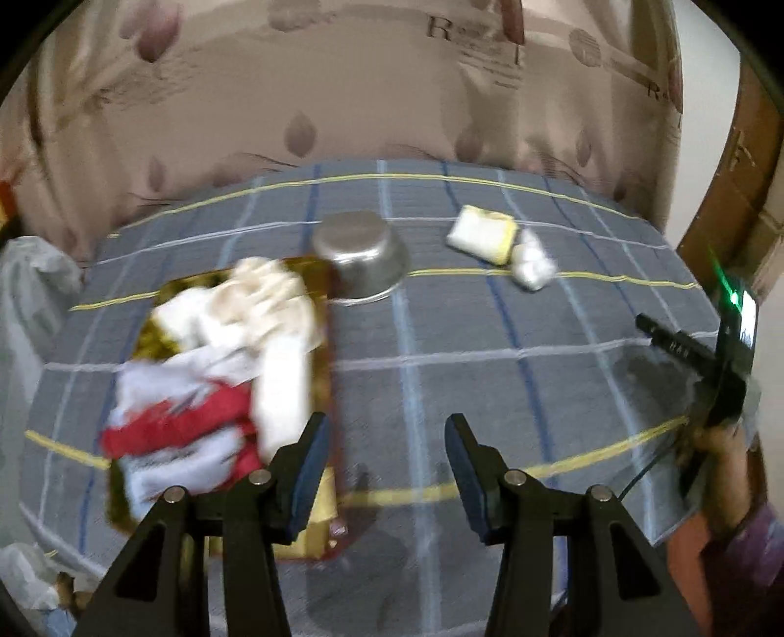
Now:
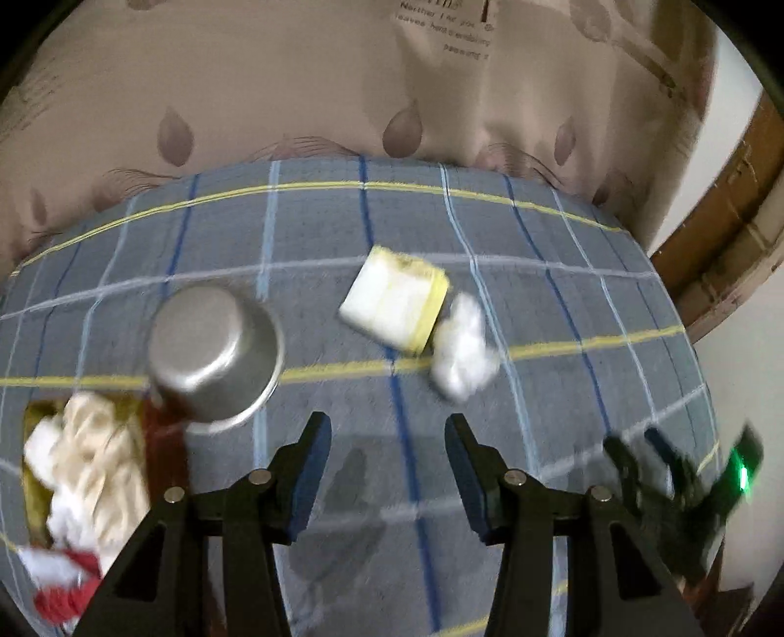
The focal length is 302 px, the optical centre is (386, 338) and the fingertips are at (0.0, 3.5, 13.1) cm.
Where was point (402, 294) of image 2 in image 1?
[488, 228]
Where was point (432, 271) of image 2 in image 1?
[505, 217]
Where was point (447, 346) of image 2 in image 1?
[522, 256]
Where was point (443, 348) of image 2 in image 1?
[520, 258]
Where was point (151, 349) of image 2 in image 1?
[316, 242]
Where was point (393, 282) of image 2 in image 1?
[481, 222]
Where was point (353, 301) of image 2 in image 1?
[456, 232]
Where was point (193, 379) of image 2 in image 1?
[355, 255]
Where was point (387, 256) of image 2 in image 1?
[475, 209]
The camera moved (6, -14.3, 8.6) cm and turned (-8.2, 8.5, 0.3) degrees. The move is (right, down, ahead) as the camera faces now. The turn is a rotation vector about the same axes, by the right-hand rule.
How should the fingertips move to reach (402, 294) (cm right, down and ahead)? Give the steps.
Match in image 1: (488, 228)
Lens distortion: too large to triangulate
Estimated depth ≈ 23.5 cm
Right of the camera = (x - centre x) * depth / focal length = (402 - 386) * 23.5 / 302 = 1.2 cm
Down from the camera = (y - centre y) * depth / focal length = (294 - 338) * 23.5 / 302 = -3.4 cm
From the fingertips = (right, down, depth) - fingertips = (1.2, -3.4, 23.5) - (0.0, 3.5, 13.1) = (1.2, -6.9, 10.4) cm
Between the fingers? no
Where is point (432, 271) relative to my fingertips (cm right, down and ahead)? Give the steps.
Match in image 1: (505, 217)
Lens distortion: too large to triangulate
Estimated depth ≈ 23.9 cm
Right of the camera ≈ 3.8 cm
Down from the camera ≈ -5.4 cm
From the fingertips = (right, down, depth) - fingertips = (3.8, -5.4, 23.9) - (0.0, 3.5, 13.1) = (3.8, -8.9, 10.8) cm
Between the fingers? no
